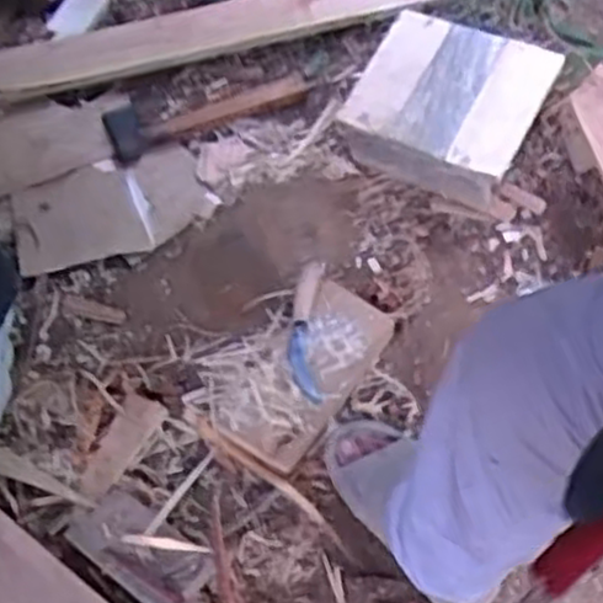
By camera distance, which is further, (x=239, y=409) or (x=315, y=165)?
(x=315, y=165)

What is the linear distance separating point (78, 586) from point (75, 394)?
29.2cm

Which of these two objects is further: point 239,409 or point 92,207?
point 92,207

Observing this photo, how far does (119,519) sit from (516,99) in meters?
0.81

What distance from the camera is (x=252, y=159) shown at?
4.975ft

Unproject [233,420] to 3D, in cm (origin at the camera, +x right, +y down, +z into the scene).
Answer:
(-9.0, 15.8, 123.2)

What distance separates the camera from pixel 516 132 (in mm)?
1346

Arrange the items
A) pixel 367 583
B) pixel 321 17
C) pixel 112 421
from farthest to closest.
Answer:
pixel 321 17 > pixel 112 421 > pixel 367 583

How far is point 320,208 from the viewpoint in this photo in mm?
1474

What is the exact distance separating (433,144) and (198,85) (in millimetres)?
460

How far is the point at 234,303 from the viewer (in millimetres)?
1389

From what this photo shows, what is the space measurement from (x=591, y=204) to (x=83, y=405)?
2.645 feet

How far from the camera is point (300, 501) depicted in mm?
1211

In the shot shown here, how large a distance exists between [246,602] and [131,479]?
0.758ft

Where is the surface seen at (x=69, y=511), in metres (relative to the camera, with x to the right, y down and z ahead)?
(-0.304, 0.276, 1.229)

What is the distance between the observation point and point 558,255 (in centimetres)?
136.8

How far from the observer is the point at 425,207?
1.42 meters

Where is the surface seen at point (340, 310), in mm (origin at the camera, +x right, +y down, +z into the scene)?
(54, 13, 1290)

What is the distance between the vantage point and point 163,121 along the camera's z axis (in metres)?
1.58

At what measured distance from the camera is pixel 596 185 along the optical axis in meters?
1.40

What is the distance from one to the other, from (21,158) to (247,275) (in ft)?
1.42

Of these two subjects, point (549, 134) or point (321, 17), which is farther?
point (321, 17)

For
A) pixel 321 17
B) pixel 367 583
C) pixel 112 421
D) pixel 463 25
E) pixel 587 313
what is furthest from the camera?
pixel 321 17
